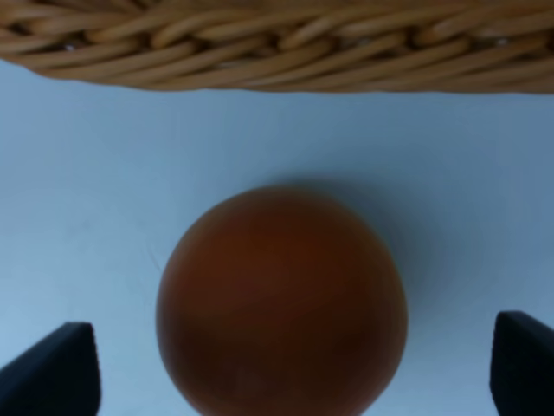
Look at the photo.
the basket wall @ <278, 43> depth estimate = 0.094 m
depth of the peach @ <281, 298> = 0.119 m
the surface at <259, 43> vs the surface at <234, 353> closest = The surface at <259, 43>
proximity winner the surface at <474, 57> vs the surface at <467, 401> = The surface at <474, 57>
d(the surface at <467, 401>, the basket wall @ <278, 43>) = 0.124 m
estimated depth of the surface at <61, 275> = 0.171 m
